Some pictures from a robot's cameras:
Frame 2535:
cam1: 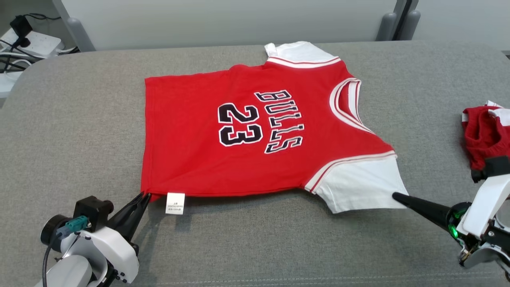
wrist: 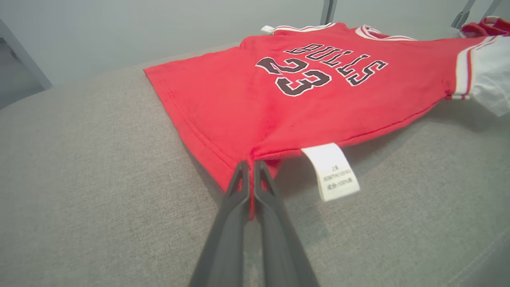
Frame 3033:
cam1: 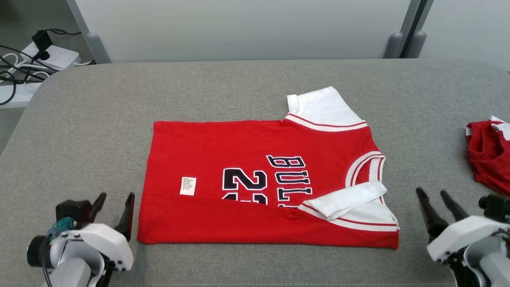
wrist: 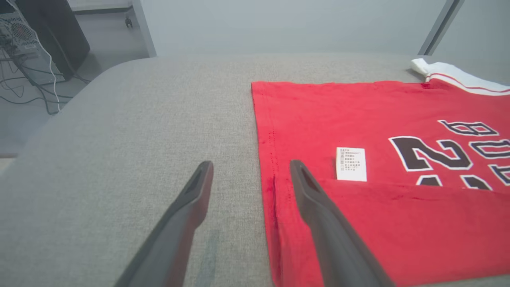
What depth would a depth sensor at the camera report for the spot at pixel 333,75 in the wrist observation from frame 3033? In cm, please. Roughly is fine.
The depth is 31 cm.
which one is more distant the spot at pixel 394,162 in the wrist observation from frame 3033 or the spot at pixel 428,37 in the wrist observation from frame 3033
Probably the spot at pixel 428,37 in the wrist observation from frame 3033.
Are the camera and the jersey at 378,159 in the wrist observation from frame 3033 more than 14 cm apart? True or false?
true
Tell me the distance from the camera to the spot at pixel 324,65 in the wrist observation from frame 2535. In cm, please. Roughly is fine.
Roughly 28 cm from the viewpoint.
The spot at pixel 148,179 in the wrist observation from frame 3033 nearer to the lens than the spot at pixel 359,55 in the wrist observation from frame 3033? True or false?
true
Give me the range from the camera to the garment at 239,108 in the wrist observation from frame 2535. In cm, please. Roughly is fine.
22 cm, roughly.
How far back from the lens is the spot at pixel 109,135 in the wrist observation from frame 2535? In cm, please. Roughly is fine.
It's about 22 cm away.
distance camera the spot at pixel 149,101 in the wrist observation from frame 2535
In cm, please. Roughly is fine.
Close to 26 cm.
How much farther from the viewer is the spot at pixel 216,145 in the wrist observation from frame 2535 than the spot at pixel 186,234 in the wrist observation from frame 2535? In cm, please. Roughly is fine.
About 3 cm further away.
